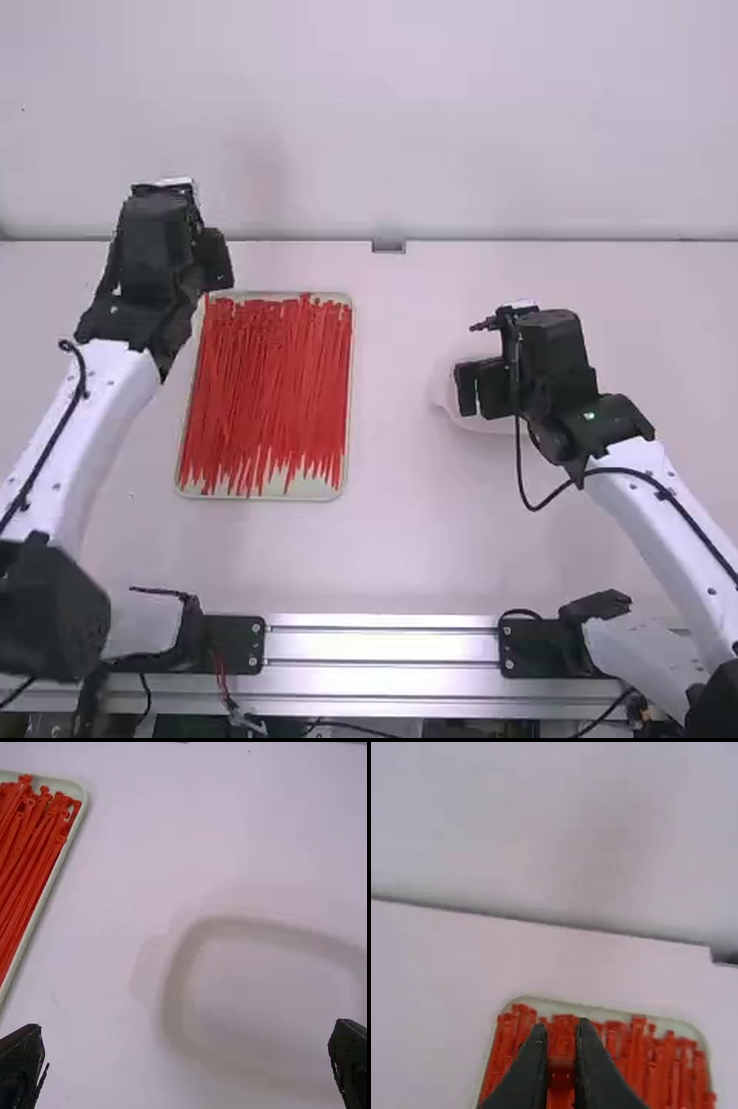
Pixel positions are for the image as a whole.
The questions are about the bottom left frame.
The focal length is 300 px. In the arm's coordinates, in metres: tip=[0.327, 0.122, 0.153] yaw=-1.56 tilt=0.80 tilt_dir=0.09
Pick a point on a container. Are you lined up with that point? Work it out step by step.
Container: pixel (270, 1003)
Spot straight below the gripper: (205, 1037)
Error right in the picture: about 0.059 m
Error up in the picture: about 0.029 m
Picture right, in the arm's axes = (cos(yaw), sin(yaw)) = (cos(-1.56), sin(-1.56)) = (0.011, -1.000)
Picture up, in the arm's axes = (-sin(yaw), cos(yaw)) = (1.000, 0.011)
Move = error right * picture right + error up * picture up = 0.059 * (0.011, -1.000) + 0.029 * (1.000, 0.011) = (0.030, -0.059) m
Goal = tip + move = (0.327, 0.122) + (0.030, -0.059) = (0.357, 0.063) m
Distance to move = sqrt(0.030^2 + (-0.059)^2) = 0.066 m
Lined up (within 0.02 m)? 0.066 >= 0.02, so no
